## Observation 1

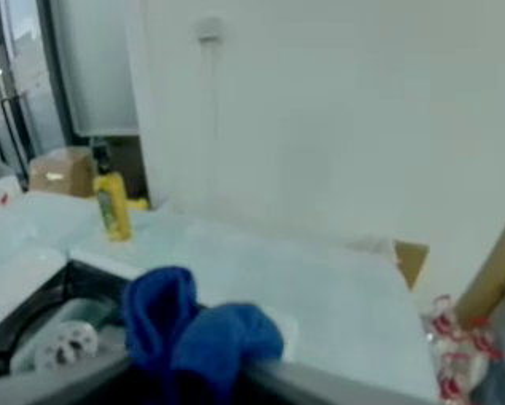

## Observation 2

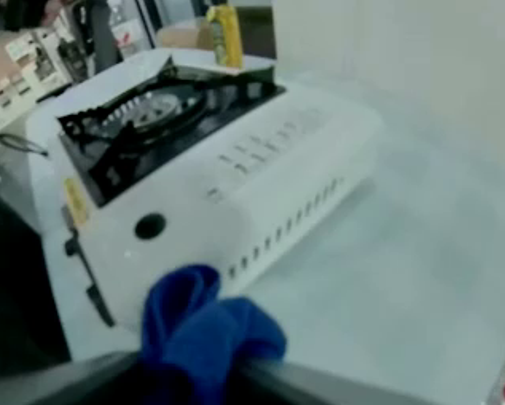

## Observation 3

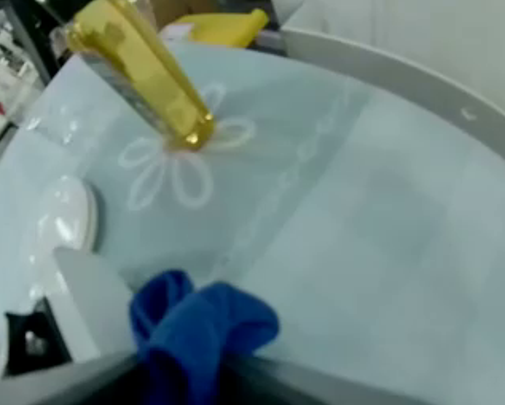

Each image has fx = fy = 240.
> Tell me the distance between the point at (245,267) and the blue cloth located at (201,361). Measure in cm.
~10 centimeters
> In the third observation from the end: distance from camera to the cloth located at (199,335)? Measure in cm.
It's about 8 centimeters away.
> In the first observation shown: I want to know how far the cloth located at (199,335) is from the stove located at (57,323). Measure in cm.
Somewhere around 21 centimeters.
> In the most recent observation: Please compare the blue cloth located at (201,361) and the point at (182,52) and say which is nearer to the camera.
It looks like the blue cloth located at (201,361) is nearer.
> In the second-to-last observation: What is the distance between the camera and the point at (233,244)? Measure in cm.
The depth is 14 centimeters.
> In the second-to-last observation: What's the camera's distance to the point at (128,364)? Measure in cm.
Roughly 6 centimeters.
